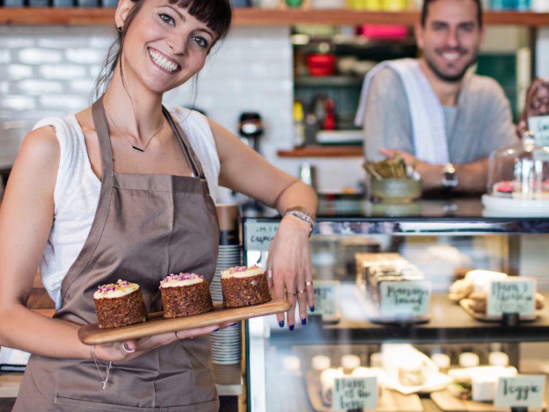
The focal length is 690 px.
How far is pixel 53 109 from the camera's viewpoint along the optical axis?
15.8ft

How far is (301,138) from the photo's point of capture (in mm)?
5098

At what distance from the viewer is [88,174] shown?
1416mm

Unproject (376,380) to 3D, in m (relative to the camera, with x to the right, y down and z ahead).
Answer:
(0.30, 0.52, 2.06)

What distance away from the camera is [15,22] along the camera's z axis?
4.40 metres

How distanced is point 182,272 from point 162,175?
0.70ft

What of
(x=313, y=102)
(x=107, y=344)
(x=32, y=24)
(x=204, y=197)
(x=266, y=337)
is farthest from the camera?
(x=313, y=102)

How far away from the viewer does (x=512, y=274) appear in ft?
6.90

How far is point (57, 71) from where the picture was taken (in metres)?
4.81

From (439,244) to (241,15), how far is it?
9.05 ft

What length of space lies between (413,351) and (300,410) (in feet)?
1.32

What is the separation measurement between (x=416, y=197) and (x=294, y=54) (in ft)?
12.6

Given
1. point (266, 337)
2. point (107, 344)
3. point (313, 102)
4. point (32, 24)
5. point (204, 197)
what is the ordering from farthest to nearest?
point (313, 102)
point (32, 24)
point (266, 337)
point (204, 197)
point (107, 344)

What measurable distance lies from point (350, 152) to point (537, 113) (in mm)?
2401

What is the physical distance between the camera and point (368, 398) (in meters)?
2.05

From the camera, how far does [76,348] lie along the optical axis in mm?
1318

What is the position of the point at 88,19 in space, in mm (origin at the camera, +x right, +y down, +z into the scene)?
(-1165, -1167, 4345)

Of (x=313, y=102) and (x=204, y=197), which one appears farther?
(x=313, y=102)

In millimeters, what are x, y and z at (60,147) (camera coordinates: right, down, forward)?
(-423, -116, 1386)

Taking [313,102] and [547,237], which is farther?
[313,102]

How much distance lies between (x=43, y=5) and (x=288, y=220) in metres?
3.36

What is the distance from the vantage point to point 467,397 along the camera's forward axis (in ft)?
6.93

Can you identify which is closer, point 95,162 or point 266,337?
point 95,162
